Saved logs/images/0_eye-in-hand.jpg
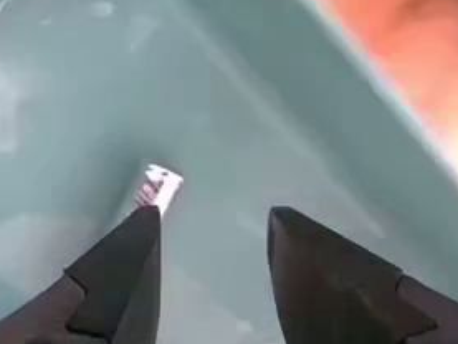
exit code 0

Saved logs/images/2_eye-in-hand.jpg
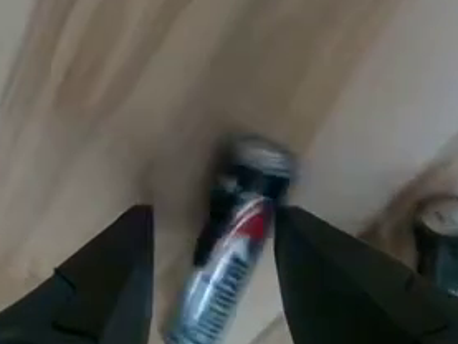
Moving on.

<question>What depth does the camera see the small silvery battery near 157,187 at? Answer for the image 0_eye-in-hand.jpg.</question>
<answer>Around 6.1 in.</answer>
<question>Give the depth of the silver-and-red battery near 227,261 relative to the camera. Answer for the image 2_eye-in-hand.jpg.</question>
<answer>Maybe 4.3 in.</answer>
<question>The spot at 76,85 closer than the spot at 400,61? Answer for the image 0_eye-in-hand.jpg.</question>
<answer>Yes.</answer>
